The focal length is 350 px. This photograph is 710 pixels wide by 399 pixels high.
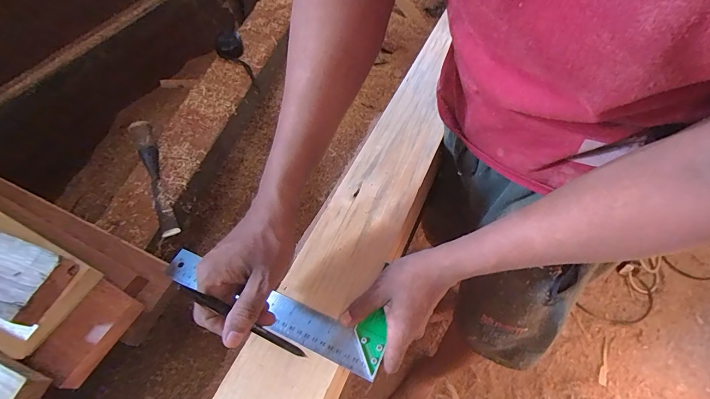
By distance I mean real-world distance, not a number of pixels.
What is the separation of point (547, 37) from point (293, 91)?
20.1 centimetres

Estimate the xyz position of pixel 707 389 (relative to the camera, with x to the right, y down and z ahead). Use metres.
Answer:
(0.972, 0.524, 0.979)

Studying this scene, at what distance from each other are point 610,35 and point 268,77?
79.1cm

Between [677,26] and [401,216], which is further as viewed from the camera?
[401,216]

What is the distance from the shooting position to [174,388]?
2.389 ft

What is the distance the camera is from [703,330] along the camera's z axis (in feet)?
3.475

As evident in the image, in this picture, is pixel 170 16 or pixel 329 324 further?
pixel 170 16

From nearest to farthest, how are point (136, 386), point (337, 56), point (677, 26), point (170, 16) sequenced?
1. point (677, 26)
2. point (337, 56)
3. point (136, 386)
4. point (170, 16)

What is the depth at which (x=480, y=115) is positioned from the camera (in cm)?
38.3

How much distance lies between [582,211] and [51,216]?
2.274 feet

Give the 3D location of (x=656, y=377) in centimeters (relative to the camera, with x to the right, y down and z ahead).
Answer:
(85.1, 50.3, 100.3)

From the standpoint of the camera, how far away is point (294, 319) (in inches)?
16.02

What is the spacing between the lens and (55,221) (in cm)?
53.1

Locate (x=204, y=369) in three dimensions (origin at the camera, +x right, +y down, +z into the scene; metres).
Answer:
(-0.316, 0.357, 0.743)

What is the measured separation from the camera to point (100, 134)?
1174mm

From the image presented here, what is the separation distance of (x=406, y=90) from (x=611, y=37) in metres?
0.448

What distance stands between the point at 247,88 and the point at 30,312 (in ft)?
1.858

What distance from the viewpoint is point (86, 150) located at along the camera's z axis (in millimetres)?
1145

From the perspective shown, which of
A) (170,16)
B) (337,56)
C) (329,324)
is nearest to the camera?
(337,56)

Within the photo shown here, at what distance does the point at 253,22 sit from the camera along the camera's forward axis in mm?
899

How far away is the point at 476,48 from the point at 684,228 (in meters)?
0.209

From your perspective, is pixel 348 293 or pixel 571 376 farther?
pixel 571 376

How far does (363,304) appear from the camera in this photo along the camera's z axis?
0.382 m
